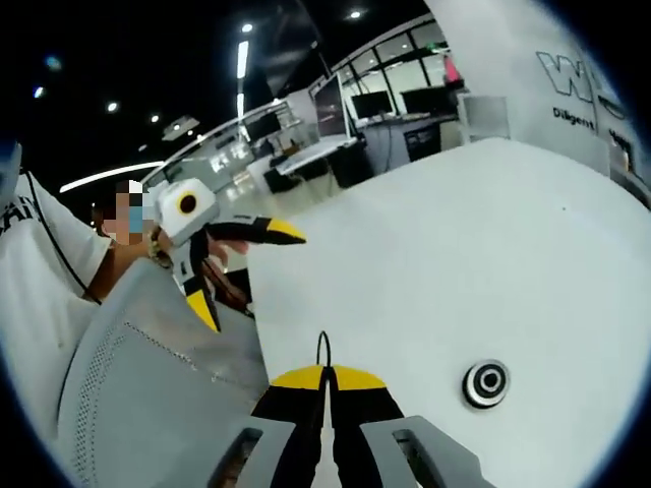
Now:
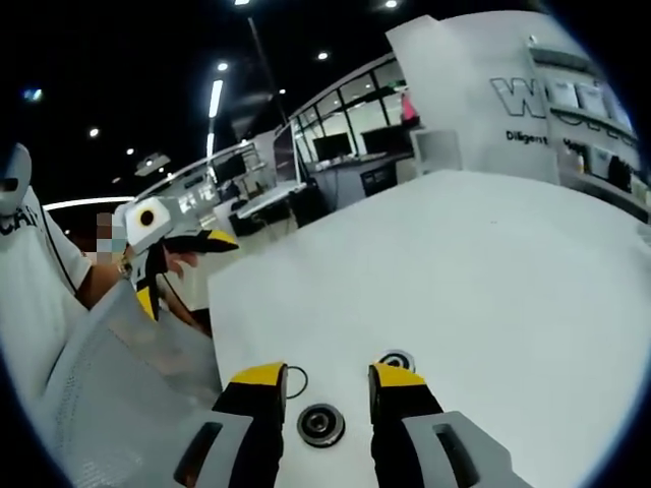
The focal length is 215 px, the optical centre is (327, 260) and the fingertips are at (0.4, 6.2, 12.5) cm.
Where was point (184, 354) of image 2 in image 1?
[222, 333]
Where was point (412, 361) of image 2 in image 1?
[508, 374]
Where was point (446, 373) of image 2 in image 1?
[529, 380]
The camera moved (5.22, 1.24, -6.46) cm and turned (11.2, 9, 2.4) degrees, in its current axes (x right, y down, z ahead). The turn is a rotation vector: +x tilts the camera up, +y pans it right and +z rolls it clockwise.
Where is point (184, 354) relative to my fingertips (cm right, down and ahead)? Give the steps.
In image 1: (222, 333)
Lens distortion: too large to triangulate
Depth by eye ~ 24.2 cm
Right of the camera ~ -21.0 cm
Down from the camera ~ 13.7 cm
Offset = (right, down, depth) - fingertips = (-21.0, 13.7, 24.2) - (0.4, 6.2, 12.5) = (-21.4, 7.5, 11.7) cm
Between the fingers? no
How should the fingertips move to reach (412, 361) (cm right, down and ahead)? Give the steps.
In image 1: (508, 374)
Lens distortion: too large to triangulate
Depth by eye ~ 17.6 cm
Right of the camera ~ 8.0 cm
Down from the camera ~ 9.5 cm
Offset = (right, down, depth) - fingertips = (8.0, 9.5, 17.6) - (0.4, 6.2, 12.5) = (7.6, 3.3, 5.1) cm
Between the fingers? no
